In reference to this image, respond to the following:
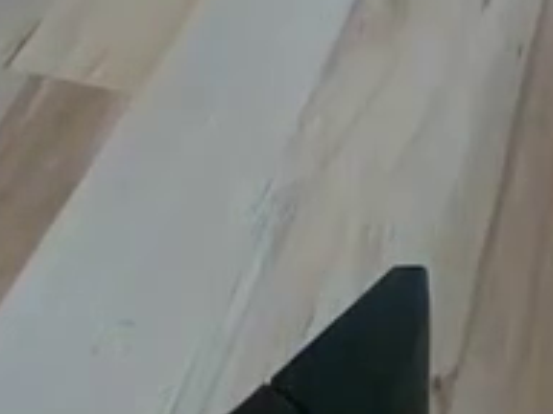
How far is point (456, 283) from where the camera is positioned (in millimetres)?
210

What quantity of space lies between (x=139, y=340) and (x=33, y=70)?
0.311ft

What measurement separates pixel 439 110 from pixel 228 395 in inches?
3.74

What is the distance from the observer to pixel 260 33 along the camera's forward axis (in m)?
0.269

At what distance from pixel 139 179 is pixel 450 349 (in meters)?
0.088

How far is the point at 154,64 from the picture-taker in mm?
263

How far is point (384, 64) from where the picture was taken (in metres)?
0.257

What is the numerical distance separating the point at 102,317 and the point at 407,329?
0.135 metres

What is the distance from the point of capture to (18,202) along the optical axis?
23.6 centimetres

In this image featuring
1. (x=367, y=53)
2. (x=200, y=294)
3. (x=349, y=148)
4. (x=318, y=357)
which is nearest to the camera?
(x=318, y=357)

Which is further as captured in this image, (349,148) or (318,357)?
(349,148)

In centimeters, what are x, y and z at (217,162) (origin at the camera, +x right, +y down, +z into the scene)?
(-1.4, -1.1, 23.9)

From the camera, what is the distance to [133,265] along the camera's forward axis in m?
0.221

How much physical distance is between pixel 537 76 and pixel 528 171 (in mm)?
35

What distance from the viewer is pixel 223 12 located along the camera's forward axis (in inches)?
10.83

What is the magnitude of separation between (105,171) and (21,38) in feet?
0.195

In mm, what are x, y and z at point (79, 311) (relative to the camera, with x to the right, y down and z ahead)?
(-42, 23, 214)

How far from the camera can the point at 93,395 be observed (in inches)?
7.90

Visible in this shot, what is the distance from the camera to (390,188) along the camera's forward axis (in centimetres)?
22.9

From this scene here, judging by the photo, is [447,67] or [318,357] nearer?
[318,357]

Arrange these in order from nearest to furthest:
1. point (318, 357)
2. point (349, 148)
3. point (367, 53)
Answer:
point (318, 357)
point (349, 148)
point (367, 53)

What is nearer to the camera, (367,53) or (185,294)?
(185,294)

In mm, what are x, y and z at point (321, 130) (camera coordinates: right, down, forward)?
(12, -20, 243)
